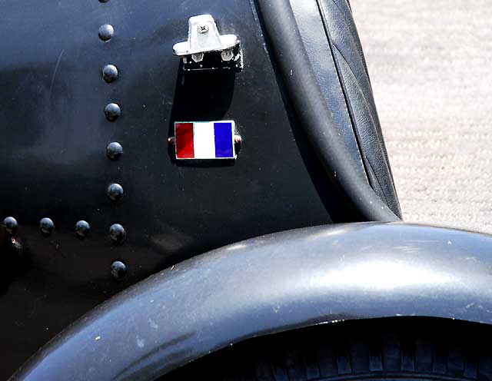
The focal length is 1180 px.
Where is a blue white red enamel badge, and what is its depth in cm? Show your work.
Location: (205, 140)
Opposite edges: (173, 140), (239, 138)
Size in pixels = √((239 - 173)² + (140 - 138)²) = 66 px
True size ≈ 6.1 cm
Depth = focal length × true size / size in pixels = 1180 × 6.1 / 66 = 109.1 cm
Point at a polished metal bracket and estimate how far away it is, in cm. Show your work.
Location: (208, 47)
Opposite edges: (178, 42), (241, 59)
Size in pixels = √((241 - 178)² + (59 - 42)²) = 65 px
True size ≈ 5.8 cm
Depth = focal length × true size / size in pixels = 1180 × 5.8 / 65 = 105.3 cm
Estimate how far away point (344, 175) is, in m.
1.06
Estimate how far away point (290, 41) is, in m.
1.05
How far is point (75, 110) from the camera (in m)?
1.09
